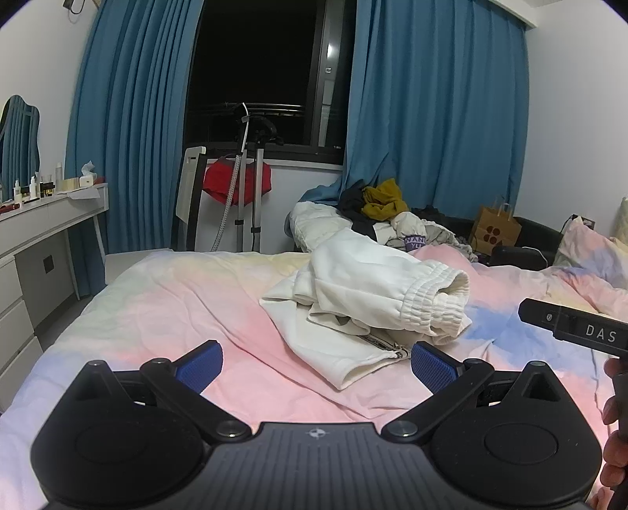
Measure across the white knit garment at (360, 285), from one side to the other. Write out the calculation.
True span ≈ 23.1 cm
Opposite edges: (329, 238), (399, 342)
Span in pixels = √((399 − 329)² + (342 − 238)²) = 125 px
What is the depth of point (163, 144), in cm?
154.1
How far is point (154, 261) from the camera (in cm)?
65.4
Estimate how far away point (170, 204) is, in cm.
168.0
